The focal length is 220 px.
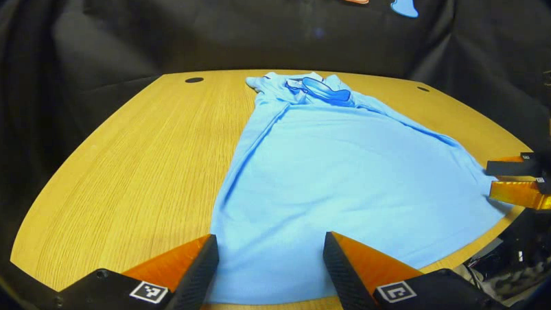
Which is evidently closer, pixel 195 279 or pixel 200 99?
pixel 195 279

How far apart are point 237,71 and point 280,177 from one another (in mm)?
541

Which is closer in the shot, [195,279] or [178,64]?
[195,279]

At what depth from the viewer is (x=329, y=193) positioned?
211 millimetres

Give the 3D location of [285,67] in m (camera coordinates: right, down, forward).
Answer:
(0.033, -0.330, 0.678)

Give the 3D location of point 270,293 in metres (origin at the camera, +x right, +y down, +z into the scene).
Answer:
(-0.003, 0.109, 0.124)

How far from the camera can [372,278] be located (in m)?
0.083

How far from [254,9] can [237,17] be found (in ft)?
0.198

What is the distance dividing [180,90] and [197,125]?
0.231m

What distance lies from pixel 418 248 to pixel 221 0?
77.7 cm

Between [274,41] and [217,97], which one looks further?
[274,41]

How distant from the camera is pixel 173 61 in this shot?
59.9cm

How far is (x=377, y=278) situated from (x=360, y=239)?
0.086m

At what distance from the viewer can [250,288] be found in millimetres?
126

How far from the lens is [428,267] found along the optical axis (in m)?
0.130

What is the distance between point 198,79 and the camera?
0.564 metres

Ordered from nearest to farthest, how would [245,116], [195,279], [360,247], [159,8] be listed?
[195,279]
[360,247]
[245,116]
[159,8]

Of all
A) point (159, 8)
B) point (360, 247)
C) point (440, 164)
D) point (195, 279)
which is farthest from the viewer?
point (159, 8)

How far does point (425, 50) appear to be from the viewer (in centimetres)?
66.8

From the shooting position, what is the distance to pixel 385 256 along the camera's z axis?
4.13 inches

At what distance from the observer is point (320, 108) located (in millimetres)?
377

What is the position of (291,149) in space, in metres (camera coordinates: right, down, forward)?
(0.021, -0.008, 0.275)

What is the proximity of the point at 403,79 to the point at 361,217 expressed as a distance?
32.61 inches
